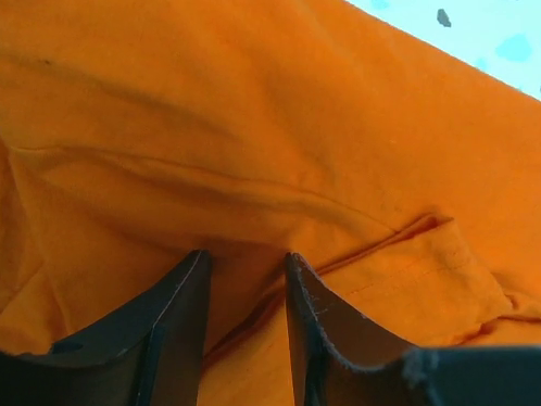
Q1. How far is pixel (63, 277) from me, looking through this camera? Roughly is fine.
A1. ~128 millimetres

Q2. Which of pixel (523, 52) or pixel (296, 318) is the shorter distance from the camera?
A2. Pixel (296, 318)

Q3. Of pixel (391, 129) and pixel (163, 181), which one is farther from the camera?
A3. Pixel (391, 129)

